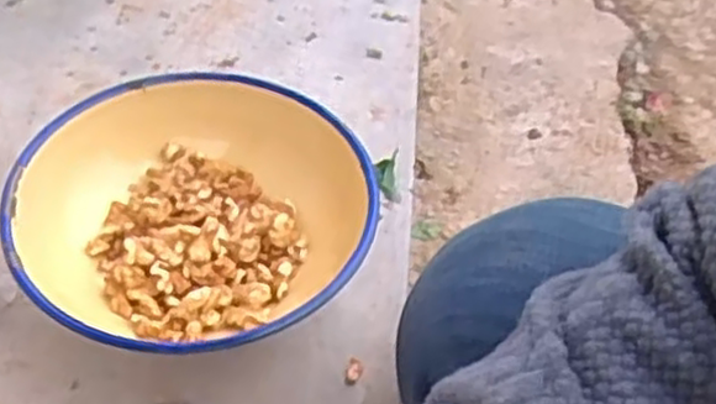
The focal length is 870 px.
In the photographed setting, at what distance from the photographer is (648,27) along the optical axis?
4.374 feet

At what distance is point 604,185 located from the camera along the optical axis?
3.387ft

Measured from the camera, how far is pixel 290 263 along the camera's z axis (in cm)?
48.6

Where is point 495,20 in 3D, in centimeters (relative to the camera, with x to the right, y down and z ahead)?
(19.6, -25.8, 125.3)

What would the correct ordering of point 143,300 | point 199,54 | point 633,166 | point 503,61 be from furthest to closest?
point 503,61 > point 633,166 > point 199,54 > point 143,300

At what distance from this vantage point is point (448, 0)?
1.269 metres

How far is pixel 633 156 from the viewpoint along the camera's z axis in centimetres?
108.6

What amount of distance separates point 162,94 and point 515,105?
683 mm

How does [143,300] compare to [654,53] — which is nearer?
[143,300]

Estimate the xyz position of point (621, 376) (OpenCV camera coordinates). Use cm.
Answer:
(8.2, 5.4, 27.2)

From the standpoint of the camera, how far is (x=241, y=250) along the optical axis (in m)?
0.484

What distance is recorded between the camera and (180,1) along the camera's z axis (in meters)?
0.713

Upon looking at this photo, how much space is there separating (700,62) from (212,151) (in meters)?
0.965

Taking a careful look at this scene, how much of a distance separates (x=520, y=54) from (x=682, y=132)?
234 millimetres

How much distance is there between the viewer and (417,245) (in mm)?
920

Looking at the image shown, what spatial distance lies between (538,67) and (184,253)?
808 millimetres

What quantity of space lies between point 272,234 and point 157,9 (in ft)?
0.980

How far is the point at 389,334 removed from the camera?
500 millimetres

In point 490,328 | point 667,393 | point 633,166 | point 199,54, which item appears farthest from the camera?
point 633,166

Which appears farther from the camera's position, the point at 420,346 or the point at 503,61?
the point at 503,61

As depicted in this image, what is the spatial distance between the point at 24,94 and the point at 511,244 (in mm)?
403

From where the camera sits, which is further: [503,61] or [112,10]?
[503,61]

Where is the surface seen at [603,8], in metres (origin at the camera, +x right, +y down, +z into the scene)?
(0.367, -0.291, 1.326)
